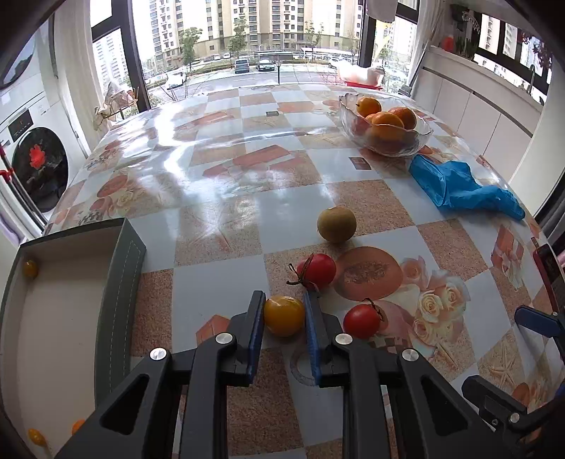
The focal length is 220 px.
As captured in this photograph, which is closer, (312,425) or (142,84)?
(312,425)

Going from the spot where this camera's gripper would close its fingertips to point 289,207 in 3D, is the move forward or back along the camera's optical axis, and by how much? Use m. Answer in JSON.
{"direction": "forward", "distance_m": 0.044}

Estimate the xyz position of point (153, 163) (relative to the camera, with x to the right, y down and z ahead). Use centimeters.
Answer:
(-16.5, -9.8, 22.5)

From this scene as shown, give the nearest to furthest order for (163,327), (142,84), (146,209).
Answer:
(163,327)
(146,209)
(142,84)

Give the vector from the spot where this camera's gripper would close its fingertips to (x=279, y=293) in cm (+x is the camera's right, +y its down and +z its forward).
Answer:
(-0.3, -0.3, 0.1)

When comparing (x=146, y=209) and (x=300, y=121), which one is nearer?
(x=146, y=209)

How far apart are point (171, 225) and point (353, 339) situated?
15.9cm

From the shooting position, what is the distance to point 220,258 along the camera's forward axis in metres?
0.146

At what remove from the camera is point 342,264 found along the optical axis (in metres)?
0.144

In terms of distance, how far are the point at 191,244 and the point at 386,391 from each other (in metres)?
0.165

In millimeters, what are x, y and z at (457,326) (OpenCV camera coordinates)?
(124, 61, 111)

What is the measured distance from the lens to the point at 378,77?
3.439 ft

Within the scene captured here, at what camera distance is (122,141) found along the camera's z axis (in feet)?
0.940

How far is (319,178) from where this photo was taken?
0.649 feet

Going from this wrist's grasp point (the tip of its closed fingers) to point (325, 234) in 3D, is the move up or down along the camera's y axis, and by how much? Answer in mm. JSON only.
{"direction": "up", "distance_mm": 40}

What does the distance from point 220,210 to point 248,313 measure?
10.4cm

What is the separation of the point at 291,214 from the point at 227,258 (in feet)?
0.197

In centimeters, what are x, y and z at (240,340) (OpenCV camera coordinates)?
(-1.7, 3.7, 7.6)

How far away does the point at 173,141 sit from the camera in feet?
0.844

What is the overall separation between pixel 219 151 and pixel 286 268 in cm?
16.9

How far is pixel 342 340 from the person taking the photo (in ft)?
0.244

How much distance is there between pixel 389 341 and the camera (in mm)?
111

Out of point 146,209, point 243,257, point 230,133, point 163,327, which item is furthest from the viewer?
point 230,133

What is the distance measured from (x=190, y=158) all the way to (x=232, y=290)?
177mm

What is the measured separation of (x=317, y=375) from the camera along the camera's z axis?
64mm

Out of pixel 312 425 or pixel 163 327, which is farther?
pixel 163 327

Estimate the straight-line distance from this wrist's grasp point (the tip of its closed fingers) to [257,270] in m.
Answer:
0.026
